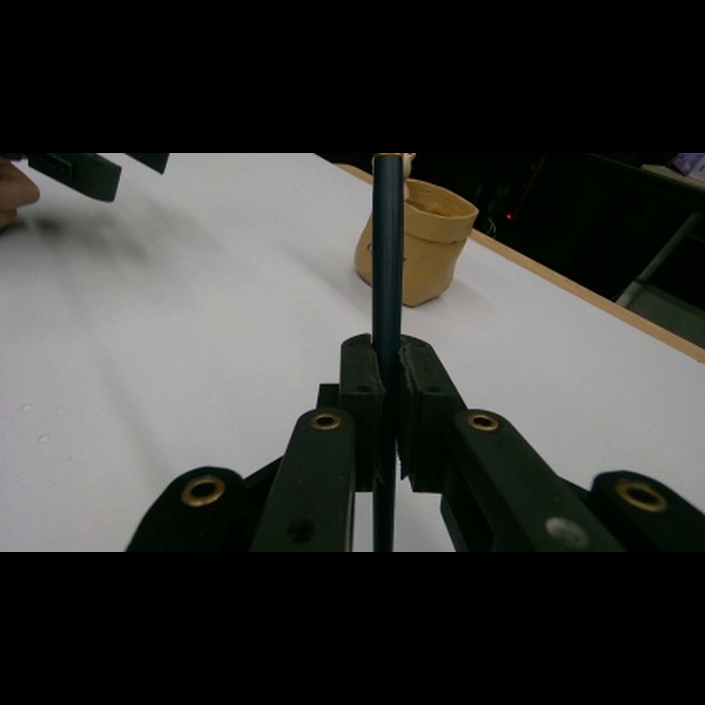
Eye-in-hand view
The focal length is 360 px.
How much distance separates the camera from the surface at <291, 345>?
I'd say 233mm.
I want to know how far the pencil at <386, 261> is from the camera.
About 89mm from the camera.
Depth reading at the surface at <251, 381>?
I'd say 203mm.
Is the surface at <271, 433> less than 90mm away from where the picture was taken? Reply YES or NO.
NO
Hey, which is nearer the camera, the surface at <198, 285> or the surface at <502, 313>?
the surface at <198, 285>
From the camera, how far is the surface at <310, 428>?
I'd estimate 66mm.
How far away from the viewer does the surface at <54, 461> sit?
Its depth is about 150mm.
